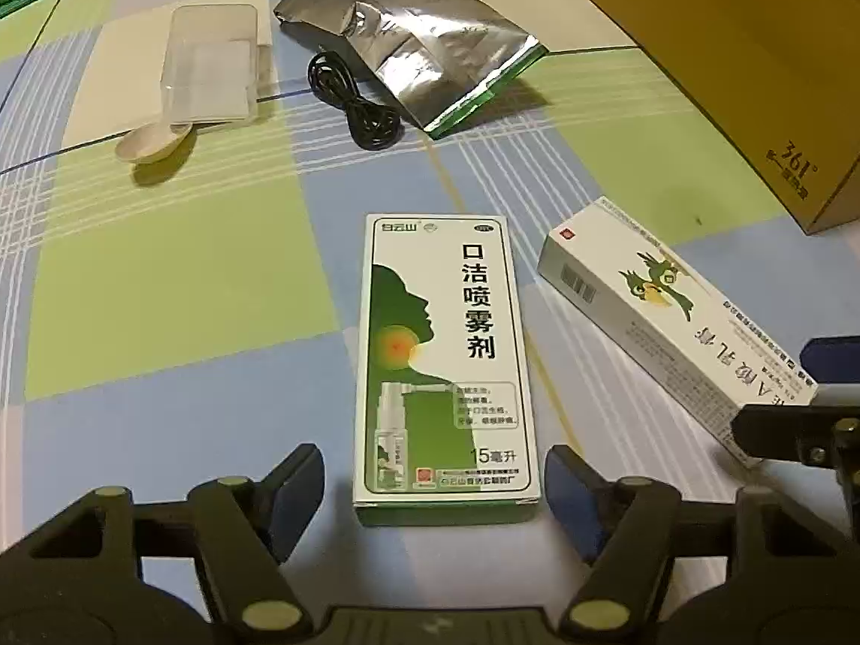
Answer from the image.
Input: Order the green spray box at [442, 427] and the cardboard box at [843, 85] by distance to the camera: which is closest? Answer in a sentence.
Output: In the comparison between the green spray box at [442, 427] and the cardboard box at [843, 85], the closer to the camera is the green spray box.
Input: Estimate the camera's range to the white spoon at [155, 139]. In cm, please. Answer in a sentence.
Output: The estimated depth of the white spoon at [155, 139] from the camera is 28.5 cm.
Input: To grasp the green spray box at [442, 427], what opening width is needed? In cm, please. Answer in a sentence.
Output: The green spray box at [442, 427] is approximately 5.6 cm in width.
